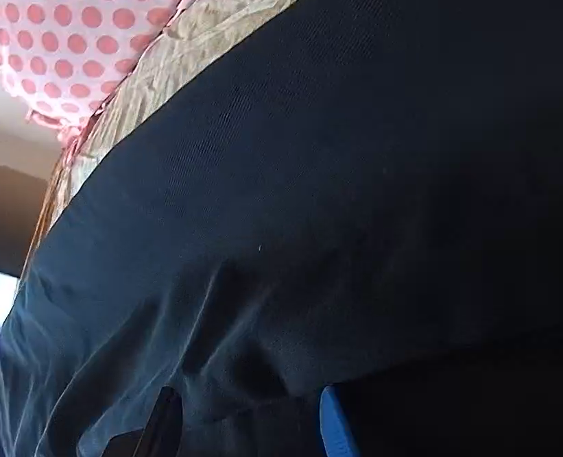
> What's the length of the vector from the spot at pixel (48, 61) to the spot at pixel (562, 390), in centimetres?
roughly 59.9 centimetres
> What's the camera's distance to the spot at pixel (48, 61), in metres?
That's 0.469 metres.
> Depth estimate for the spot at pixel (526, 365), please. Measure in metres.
Looks like 0.095 metres.
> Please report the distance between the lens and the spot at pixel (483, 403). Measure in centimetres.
9.8 centimetres.
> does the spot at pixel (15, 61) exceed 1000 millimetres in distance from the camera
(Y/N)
N.
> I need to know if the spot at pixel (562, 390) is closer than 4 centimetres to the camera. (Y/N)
N.
